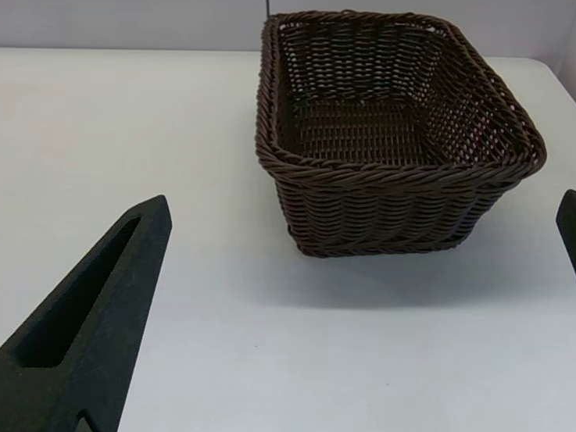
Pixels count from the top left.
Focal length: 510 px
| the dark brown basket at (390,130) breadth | 19.7cm |
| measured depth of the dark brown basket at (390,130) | 53.5cm |
